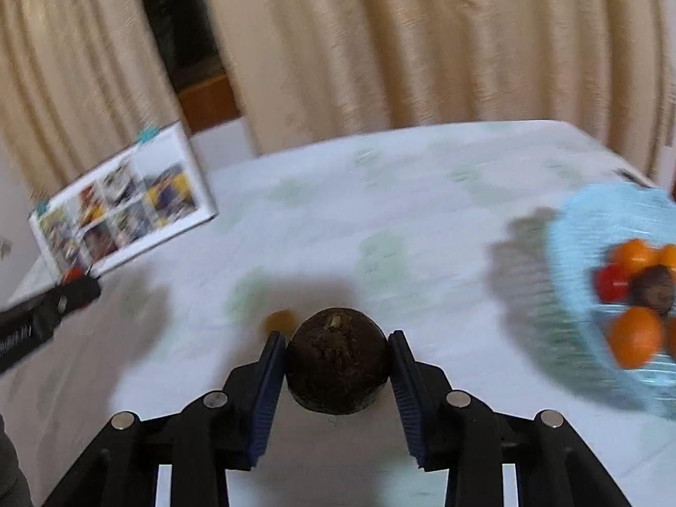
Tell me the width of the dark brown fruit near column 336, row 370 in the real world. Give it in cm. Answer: around 3.5 centimeters
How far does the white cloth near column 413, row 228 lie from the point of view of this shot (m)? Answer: around 0.293 meters
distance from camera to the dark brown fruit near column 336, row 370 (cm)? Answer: around 10.3 centimeters
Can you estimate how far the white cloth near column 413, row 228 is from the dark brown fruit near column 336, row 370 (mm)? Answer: around 214 millimeters
